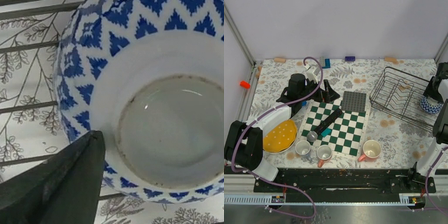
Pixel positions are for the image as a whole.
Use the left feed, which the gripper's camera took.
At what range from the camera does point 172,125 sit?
0.447 ft

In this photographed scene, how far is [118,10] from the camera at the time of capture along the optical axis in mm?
143

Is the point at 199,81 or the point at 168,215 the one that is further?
the point at 168,215

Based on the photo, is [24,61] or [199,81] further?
[24,61]

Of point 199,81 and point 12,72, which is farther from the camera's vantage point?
point 12,72

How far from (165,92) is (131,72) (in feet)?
0.052

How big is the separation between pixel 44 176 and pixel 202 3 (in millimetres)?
84

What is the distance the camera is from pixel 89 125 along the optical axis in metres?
0.158

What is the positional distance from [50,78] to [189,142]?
0.108 metres

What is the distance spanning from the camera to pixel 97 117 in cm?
15.2

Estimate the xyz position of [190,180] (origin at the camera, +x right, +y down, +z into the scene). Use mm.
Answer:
(30, 27, 144)

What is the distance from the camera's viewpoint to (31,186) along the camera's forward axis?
0.094 meters

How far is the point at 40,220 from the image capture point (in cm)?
8.5

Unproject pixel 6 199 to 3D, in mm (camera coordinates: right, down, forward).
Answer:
(-21, 18, 84)

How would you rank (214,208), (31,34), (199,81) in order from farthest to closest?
(214,208) → (31,34) → (199,81)

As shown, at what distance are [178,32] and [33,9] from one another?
9.9 centimetres

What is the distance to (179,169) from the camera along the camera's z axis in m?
0.143

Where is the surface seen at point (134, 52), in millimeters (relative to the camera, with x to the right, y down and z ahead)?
(9, -22, 141)

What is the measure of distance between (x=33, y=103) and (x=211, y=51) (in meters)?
0.122

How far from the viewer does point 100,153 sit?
141 mm

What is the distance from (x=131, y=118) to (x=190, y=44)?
1.38 inches

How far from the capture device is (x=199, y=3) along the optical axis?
136 millimetres

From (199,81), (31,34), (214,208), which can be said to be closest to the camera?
(199,81)
